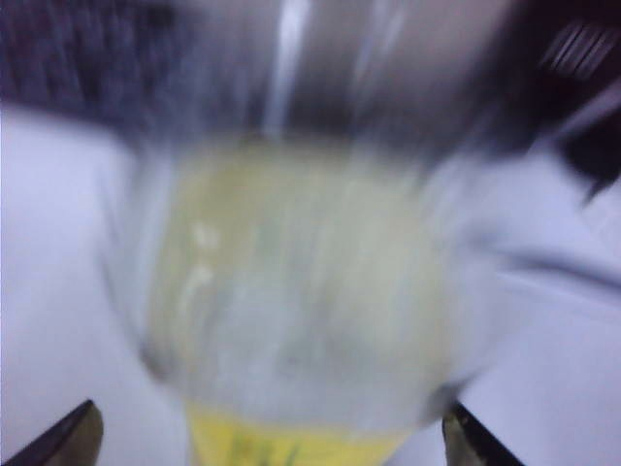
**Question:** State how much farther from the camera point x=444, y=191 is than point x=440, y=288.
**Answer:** approx. 3.7 cm

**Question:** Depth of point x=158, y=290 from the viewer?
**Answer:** approx. 18.6 cm

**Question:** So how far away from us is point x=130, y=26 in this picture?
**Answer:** approx. 25.4 cm

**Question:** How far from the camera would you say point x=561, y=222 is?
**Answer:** approx. 23.8 cm

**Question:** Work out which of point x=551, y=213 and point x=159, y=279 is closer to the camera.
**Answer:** point x=159, y=279

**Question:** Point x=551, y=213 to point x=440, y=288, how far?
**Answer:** approx. 8.8 cm

